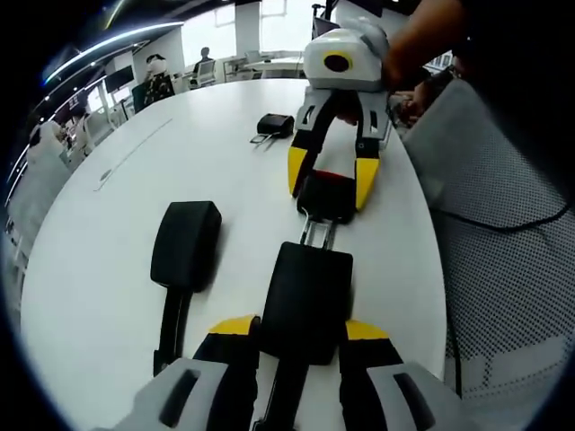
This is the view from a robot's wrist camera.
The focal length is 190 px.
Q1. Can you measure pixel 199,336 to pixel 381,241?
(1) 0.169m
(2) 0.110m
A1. 1

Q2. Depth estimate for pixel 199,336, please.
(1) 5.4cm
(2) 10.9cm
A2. 2

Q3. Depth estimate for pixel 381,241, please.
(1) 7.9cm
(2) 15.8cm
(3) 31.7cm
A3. 2

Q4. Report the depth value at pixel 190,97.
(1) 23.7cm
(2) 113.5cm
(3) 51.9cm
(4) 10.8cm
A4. 3

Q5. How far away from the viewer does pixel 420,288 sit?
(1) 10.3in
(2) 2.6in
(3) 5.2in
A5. 3

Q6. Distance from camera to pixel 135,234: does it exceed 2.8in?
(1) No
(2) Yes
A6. 2

